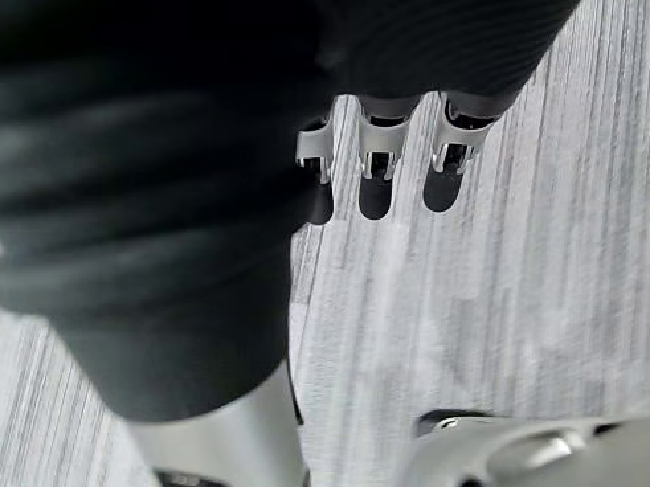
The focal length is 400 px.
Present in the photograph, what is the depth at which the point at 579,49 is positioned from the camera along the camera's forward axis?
540mm

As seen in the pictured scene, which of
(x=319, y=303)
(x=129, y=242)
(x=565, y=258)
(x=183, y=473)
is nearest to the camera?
(x=129, y=242)

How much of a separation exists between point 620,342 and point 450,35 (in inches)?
20.92

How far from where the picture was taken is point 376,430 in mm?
544

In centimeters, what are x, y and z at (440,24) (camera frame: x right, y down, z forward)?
(2.0, -3.7, 6.7)

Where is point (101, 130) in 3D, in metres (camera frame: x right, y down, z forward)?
(-0.023, -0.012, 0.042)

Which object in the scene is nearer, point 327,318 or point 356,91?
point 356,91

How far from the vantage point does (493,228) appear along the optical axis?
535 millimetres

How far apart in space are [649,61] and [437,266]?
384mm

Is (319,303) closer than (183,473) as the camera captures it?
No

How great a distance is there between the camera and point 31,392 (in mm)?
836

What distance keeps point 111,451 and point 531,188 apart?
80.3 centimetres

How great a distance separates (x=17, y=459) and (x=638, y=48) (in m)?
1.268

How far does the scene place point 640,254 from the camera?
46.8 centimetres

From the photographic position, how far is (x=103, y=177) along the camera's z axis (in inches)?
1.78

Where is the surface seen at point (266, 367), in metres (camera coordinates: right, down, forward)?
(-0.010, 0.021, 0.067)

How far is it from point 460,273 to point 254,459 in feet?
1.669

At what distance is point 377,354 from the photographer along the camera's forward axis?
0.563m

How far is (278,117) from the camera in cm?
5.2

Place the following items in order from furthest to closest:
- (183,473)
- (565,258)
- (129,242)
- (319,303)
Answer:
1. (319,303)
2. (565,258)
3. (183,473)
4. (129,242)

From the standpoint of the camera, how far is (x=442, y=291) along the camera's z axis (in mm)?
544

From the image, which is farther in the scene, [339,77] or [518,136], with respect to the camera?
[518,136]
